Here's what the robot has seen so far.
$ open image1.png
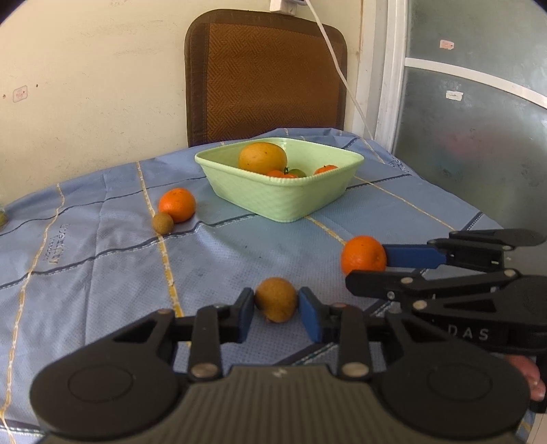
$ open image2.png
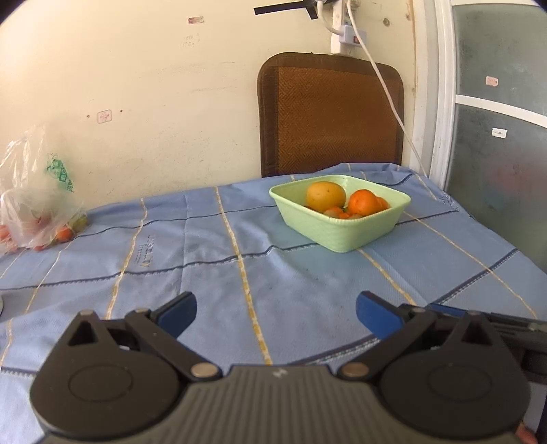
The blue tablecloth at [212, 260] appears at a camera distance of 31 centimetres.
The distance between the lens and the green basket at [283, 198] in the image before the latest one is 24 centimetres.
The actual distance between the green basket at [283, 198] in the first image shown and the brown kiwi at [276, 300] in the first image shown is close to 12 centimetres.
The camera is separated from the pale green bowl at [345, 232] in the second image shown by 30 centimetres.
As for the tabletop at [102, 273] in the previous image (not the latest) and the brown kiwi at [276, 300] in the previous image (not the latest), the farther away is the tabletop.
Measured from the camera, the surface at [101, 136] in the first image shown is 34 centimetres away.
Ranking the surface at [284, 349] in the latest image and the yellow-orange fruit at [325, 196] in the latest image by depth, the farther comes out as the yellow-orange fruit at [325, 196] in the latest image.
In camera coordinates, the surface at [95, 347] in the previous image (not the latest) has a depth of 6 centimetres.
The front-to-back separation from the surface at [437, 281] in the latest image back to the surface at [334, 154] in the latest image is 30 centimetres.
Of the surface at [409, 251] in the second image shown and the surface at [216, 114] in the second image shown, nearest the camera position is the surface at [409, 251] in the second image shown.
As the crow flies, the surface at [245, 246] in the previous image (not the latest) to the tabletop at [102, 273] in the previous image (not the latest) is 14 centimetres.
